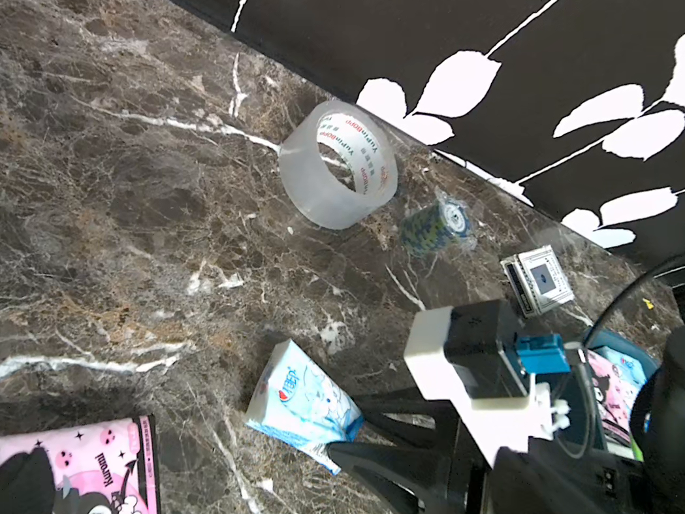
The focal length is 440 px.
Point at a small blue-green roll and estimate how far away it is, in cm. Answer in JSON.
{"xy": [438, 226], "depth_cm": 40.0}
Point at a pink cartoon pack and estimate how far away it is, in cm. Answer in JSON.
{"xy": [105, 488], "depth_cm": 20.7}
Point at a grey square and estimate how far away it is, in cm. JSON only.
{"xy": [540, 283], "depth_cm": 50.0}
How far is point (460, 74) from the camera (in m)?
0.479
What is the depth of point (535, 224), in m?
0.592
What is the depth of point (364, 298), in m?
0.378
